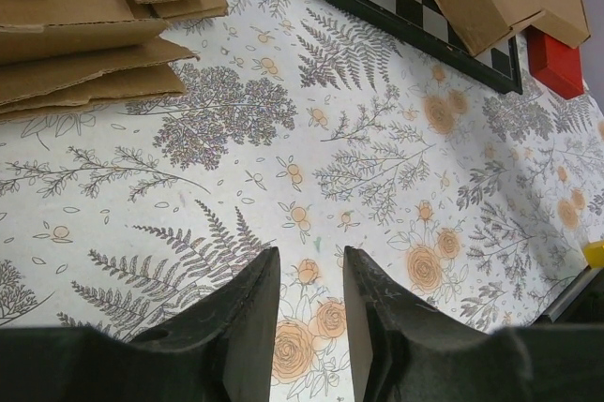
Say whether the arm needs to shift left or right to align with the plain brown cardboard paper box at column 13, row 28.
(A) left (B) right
(A) left
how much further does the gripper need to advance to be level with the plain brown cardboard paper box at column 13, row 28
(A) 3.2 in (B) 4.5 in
(A) 3.2 in
